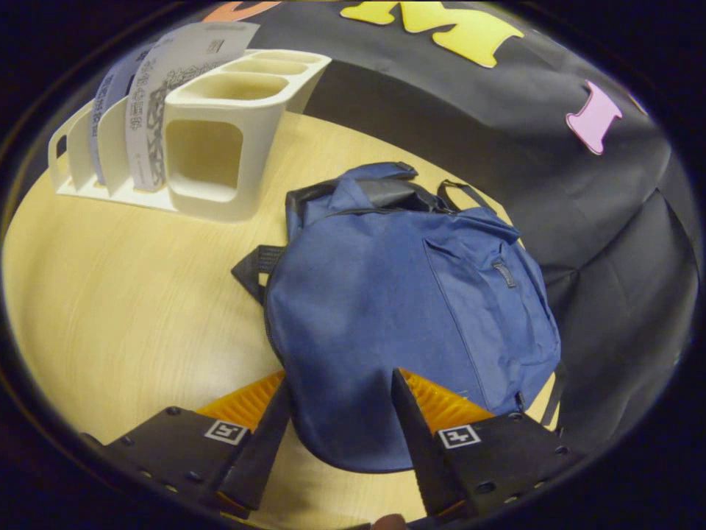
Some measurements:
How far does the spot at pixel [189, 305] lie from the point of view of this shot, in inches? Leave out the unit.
7.3
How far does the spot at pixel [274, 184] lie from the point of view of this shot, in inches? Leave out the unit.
12.8
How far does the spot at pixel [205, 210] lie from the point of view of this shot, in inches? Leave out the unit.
9.0
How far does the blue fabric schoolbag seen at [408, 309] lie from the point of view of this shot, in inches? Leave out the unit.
7.8
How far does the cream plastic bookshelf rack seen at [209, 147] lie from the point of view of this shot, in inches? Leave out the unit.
7.0
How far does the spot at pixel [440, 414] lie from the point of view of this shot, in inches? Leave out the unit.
3.4
